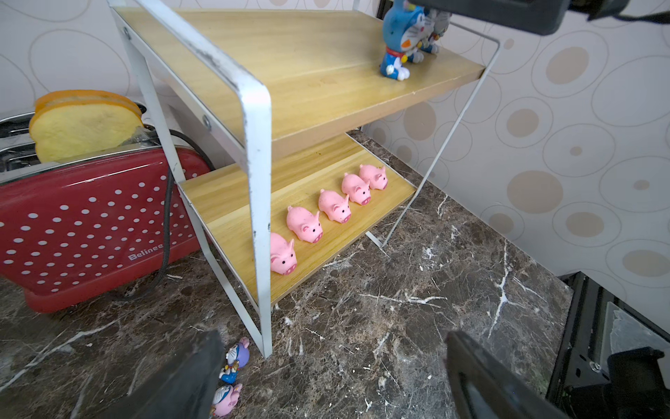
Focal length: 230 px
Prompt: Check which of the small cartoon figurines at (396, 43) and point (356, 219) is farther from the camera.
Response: Point (356, 219).

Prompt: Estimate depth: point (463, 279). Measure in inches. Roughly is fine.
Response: 19 in.

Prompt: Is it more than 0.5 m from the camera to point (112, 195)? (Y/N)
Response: N.

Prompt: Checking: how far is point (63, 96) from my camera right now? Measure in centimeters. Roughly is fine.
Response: 27 cm.

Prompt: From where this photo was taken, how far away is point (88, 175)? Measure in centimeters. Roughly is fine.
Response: 26 cm.

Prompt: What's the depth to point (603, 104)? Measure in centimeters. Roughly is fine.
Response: 43 cm.

